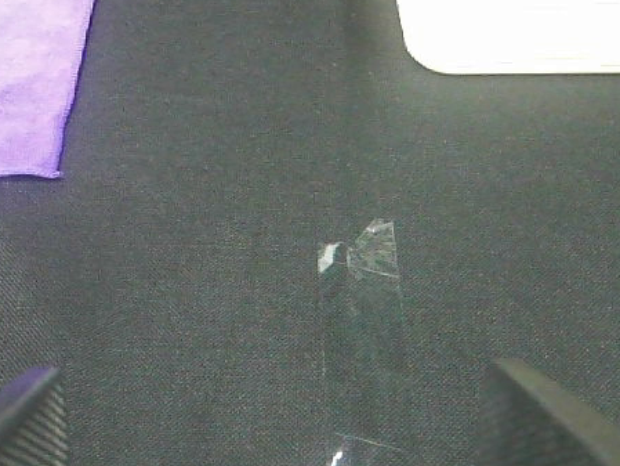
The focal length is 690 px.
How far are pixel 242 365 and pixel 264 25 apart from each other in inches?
10.05

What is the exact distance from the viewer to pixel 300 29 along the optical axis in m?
0.489

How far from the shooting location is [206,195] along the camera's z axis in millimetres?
407

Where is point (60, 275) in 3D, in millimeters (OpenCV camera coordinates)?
(-137, 24, 373)

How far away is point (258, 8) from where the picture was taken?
1.636 ft

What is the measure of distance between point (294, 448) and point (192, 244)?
12.7cm

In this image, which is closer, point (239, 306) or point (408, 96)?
point (239, 306)

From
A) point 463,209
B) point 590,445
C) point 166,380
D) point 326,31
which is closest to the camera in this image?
point 590,445

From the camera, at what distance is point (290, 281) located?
1.240ft

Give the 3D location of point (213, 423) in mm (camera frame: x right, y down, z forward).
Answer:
(-47, 92, 333)

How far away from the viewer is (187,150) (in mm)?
425

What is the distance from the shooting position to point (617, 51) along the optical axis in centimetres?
48.8

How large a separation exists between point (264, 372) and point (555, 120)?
0.250 meters

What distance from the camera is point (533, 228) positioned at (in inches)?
15.94

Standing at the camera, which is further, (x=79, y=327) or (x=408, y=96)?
(x=408, y=96)

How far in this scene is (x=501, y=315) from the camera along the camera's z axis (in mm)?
374

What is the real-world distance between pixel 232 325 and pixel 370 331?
7.3cm

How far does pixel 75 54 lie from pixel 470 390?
1.089ft

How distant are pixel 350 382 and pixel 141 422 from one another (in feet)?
0.342

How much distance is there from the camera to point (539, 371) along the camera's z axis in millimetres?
358

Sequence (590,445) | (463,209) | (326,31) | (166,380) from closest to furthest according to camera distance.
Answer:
(590,445)
(166,380)
(463,209)
(326,31)

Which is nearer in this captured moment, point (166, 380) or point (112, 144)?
point (166, 380)

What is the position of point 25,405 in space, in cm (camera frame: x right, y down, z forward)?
(-4.2, 2.5, 9.9)
